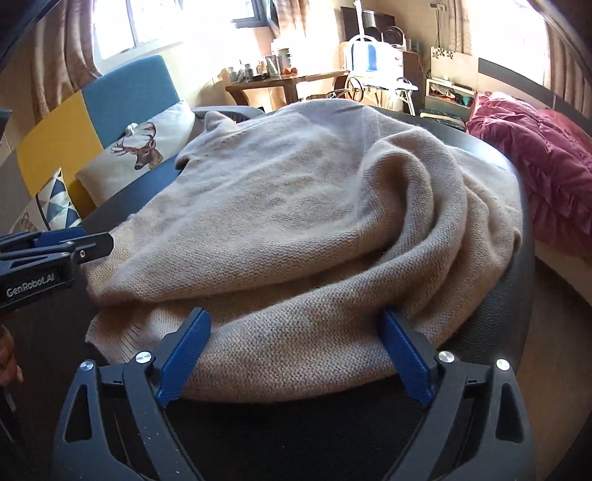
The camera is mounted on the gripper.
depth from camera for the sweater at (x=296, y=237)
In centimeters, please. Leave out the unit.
13
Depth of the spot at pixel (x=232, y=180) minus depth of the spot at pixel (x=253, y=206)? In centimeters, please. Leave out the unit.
4
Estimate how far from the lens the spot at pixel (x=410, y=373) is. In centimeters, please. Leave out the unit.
7
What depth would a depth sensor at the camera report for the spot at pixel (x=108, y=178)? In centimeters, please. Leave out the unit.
53
